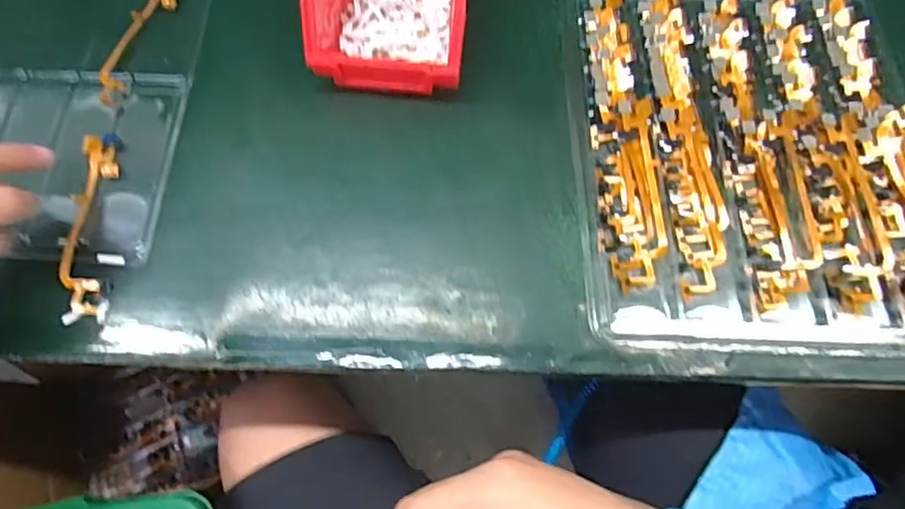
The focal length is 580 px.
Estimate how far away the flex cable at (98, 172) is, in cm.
38.0
